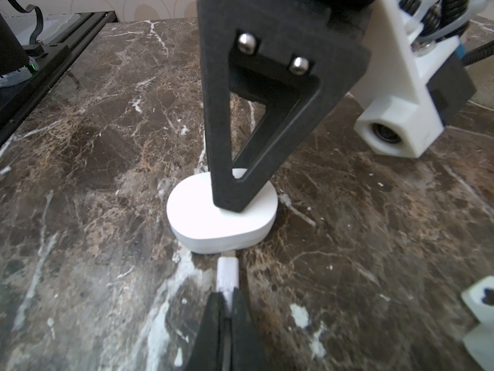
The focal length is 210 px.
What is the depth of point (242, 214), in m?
0.106
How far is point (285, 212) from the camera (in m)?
0.134
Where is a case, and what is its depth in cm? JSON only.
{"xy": [197, 219], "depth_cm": 10.4}
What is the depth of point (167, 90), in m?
0.236
